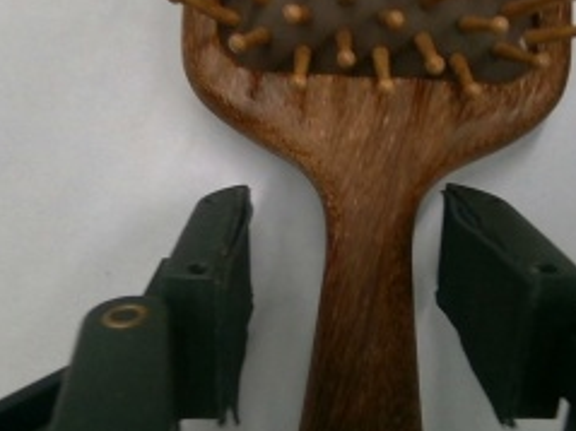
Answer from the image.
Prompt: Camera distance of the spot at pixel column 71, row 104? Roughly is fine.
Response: 0.12 metres.

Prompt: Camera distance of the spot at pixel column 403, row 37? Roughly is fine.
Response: 0.10 metres.

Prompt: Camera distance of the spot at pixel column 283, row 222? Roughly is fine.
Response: 0.12 metres.

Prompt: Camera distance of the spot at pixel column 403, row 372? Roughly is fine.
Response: 0.10 metres.

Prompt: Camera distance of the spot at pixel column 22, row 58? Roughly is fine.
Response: 0.12 metres.

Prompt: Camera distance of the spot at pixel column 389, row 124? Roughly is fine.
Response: 0.10 metres.

